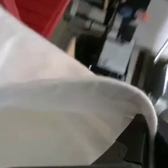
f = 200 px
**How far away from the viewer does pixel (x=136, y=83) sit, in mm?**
4835

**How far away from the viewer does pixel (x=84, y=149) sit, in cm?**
13.9

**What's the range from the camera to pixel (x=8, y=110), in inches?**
6.1

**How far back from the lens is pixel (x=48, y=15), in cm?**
51.9

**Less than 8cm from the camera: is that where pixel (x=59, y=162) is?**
No.

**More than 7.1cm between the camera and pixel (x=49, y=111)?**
Yes.

